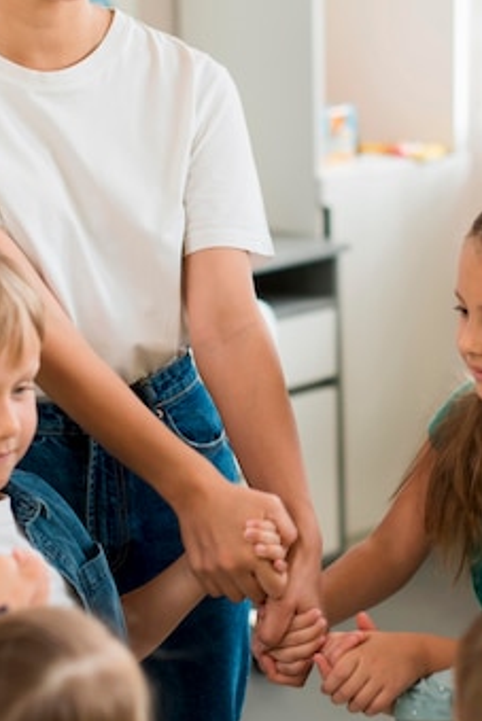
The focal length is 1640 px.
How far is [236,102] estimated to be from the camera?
188cm

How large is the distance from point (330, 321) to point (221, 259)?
2.08 metres

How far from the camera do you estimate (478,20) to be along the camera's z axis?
4.08m

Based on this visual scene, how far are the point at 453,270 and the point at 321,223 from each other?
0.47 metres

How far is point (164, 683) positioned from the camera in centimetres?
186

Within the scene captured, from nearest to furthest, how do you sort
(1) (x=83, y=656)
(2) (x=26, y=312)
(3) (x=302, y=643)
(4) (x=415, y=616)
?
(1) (x=83, y=656) < (2) (x=26, y=312) < (3) (x=302, y=643) < (4) (x=415, y=616)

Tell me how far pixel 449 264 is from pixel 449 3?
0.65 meters

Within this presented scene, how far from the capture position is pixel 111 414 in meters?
1.66

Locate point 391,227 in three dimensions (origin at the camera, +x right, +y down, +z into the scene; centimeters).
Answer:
(37, -33, 406)

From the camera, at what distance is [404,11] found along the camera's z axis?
4199mm

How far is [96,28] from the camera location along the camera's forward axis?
5.93 feet

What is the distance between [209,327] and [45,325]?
0.27 metres

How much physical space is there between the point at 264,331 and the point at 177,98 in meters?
0.28

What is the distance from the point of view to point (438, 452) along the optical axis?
1739 millimetres

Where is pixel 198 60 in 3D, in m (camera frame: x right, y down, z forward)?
(-0.05, -0.34, 1.85)

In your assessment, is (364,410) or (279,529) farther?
(364,410)

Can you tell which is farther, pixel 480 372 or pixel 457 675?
pixel 480 372

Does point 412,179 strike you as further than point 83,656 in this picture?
Yes

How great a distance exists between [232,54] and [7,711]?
3.20 meters

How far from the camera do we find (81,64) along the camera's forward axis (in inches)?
69.5

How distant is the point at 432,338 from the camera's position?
421 cm

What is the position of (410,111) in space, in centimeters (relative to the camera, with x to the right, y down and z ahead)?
(44, -65, 427)

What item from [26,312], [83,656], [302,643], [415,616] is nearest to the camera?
[83,656]
